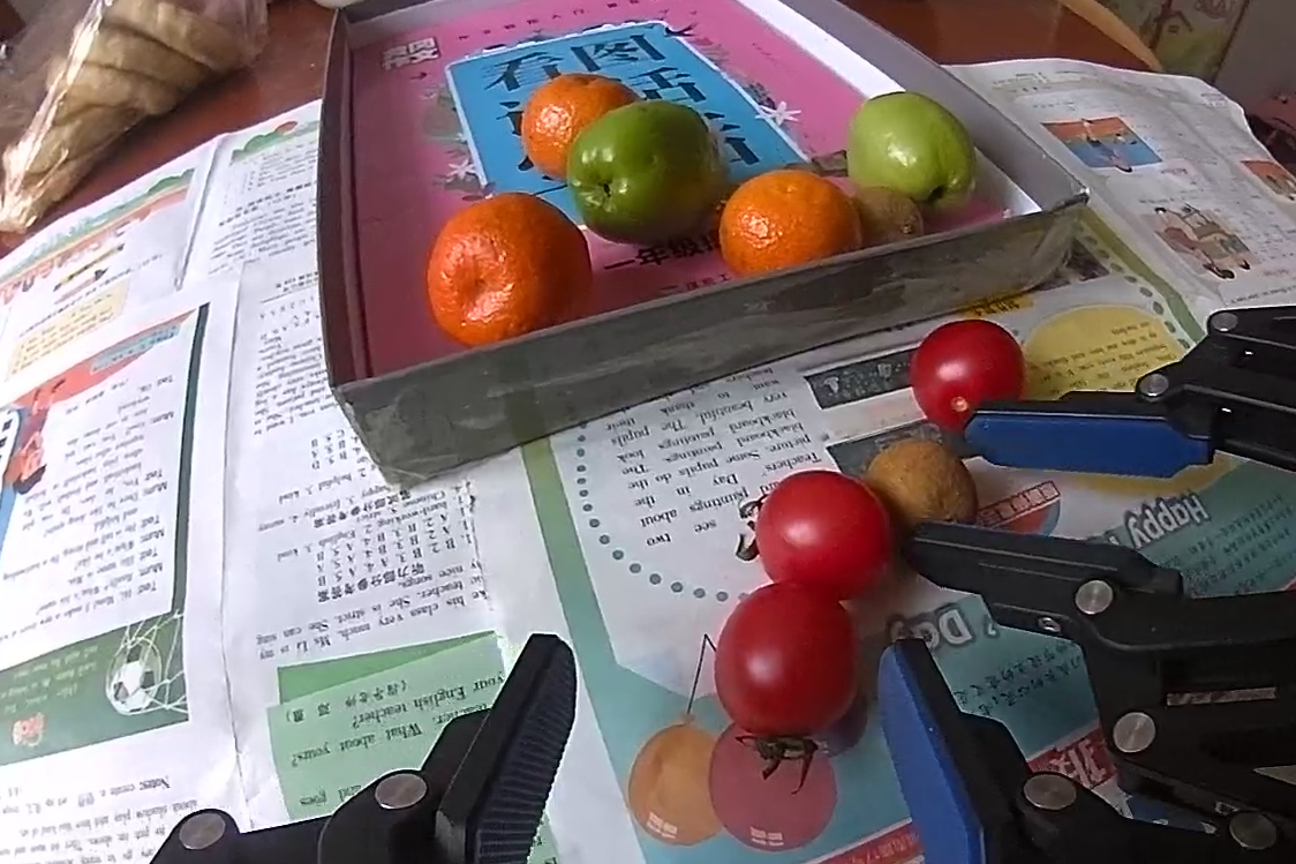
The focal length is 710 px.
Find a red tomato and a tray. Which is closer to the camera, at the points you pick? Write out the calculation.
Red tomato: at (821, 525), depth: about 14.4 cm
Tray: at (431, 72), depth: about 28.5 cm
Compare the depths: 14.4 < 28.5
Answer: red tomato
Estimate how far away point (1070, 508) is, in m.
0.178
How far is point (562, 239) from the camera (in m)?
0.160
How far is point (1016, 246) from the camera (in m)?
0.196
